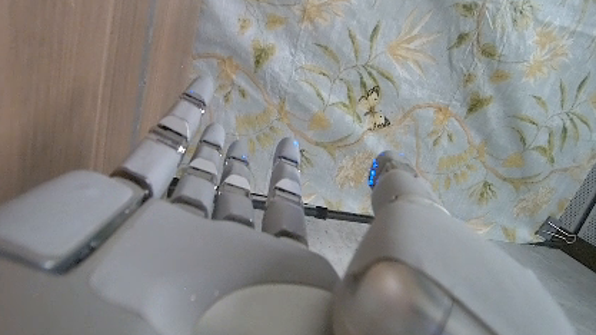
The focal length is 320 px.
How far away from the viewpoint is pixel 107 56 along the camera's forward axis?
0.681ft

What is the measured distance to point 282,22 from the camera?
21.38 inches

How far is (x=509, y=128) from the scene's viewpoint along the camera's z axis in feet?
2.276

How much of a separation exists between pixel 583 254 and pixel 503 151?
1013 mm

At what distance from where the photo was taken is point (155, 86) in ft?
1.123

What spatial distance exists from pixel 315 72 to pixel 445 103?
0.268m

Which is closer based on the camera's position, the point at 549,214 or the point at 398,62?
the point at 398,62

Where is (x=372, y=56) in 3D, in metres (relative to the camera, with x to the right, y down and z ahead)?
(0.133, -0.189, 0.594)

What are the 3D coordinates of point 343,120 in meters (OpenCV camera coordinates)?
(0.085, -0.085, 0.632)

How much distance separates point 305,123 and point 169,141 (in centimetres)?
51.5

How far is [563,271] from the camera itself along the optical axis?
49.59 inches

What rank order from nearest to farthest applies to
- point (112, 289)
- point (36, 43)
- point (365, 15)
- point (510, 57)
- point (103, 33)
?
point (112, 289)
point (36, 43)
point (103, 33)
point (365, 15)
point (510, 57)

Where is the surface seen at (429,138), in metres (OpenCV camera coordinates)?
(0.262, -0.057, 0.680)

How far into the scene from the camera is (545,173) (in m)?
0.755

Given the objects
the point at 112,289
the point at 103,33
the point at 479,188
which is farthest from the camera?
the point at 479,188

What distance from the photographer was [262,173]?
0.647 meters

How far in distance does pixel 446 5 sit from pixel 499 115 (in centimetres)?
24.0

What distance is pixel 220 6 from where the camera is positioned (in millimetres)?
517

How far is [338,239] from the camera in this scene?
71.3cm

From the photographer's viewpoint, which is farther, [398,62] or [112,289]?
[398,62]

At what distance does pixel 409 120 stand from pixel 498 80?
170 millimetres

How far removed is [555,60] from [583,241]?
1.081 metres

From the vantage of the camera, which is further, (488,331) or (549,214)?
(549,214)
